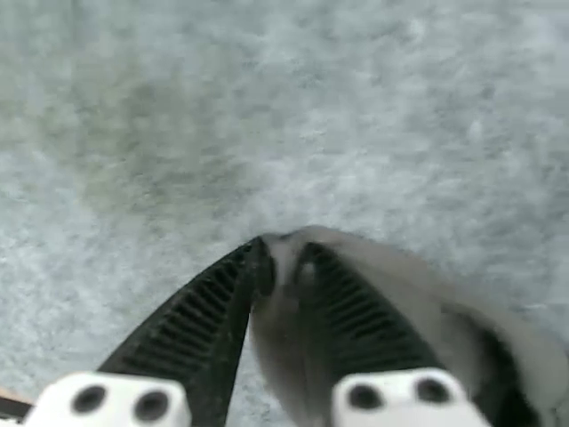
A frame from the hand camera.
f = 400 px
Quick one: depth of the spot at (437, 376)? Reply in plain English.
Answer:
The camera is separated from the spot at (437, 376) by 0.077 m.
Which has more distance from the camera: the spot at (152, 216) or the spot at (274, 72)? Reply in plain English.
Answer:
From the camera's viewpoint, the farther of the spot at (274, 72) and the spot at (152, 216) is the spot at (152, 216).
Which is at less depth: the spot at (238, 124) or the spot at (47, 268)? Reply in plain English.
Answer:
Checking the spot at (238, 124) against the spot at (47, 268), the one with less depth is the spot at (238, 124).
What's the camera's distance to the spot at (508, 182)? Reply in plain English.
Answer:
By my estimate, the spot at (508, 182) is 0.096 m from the camera.
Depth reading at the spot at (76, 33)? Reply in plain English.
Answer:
The range from the camera to the spot at (76, 33) is 0.090 m.
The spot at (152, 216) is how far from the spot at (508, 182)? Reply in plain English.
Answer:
The direct distance between the spot at (508, 182) and the spot at (152, 216) works out to 0.092 m.
